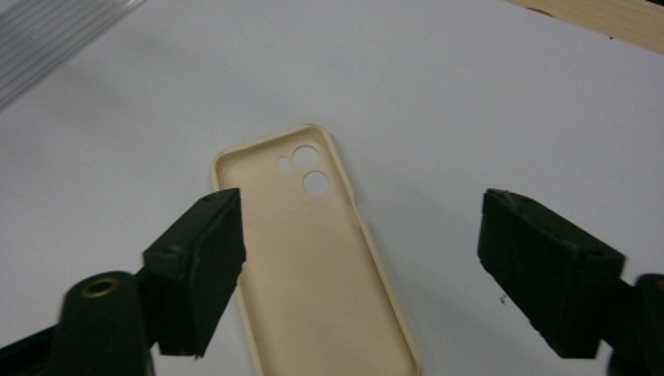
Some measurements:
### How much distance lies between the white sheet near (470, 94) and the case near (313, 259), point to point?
About 16.2 cm apart.

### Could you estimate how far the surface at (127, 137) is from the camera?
Maybe 24.3 cm.

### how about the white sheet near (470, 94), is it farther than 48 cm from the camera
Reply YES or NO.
NO

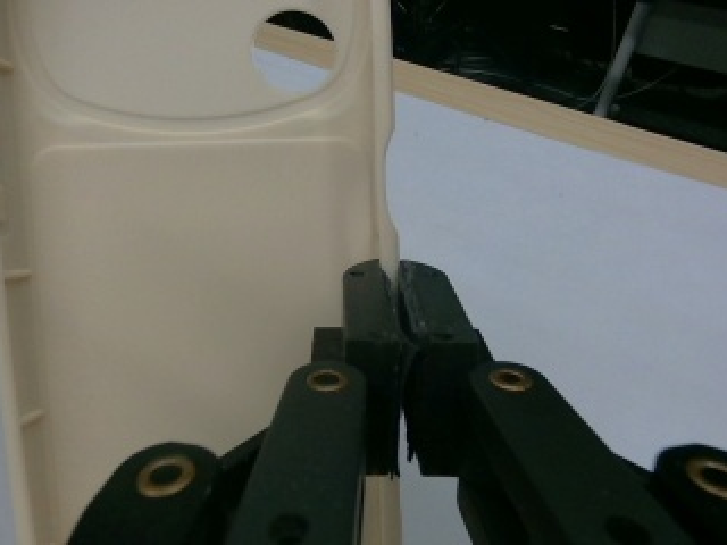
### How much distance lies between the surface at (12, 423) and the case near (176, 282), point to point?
About 4.1 cm apart.

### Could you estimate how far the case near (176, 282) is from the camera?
Maybe 9.8 cm.

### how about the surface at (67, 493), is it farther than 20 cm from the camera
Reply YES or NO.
NO

